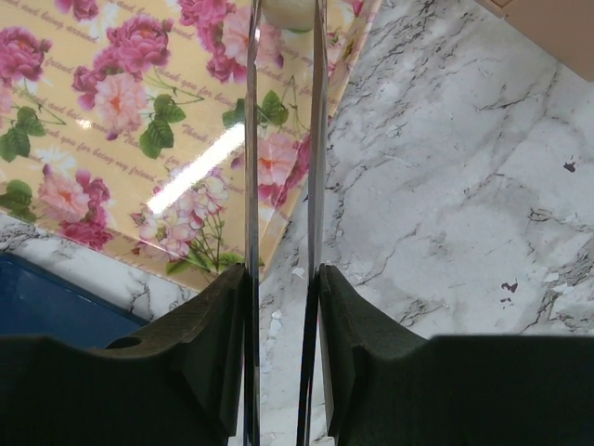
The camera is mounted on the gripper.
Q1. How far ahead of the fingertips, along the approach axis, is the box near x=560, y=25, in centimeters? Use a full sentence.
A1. To be level with the box near x=560, y=25, the gripper must still advance 10.5 cm.

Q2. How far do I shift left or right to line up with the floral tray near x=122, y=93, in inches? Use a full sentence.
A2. Compared with the fingertips, the floral tray near x=122, y=93 sits off to the side by 3.7 in to the left.

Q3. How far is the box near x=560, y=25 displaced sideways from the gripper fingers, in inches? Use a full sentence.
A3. The left/right displacement of the box near x=560, y=25 relative to the tool tip is 5.2 in to the right.

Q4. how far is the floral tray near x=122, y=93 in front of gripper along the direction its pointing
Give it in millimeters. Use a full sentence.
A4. Only counting the approach direction, the floral tray near x=122, y=93 is forward of the fingertip plane by 109 mm.

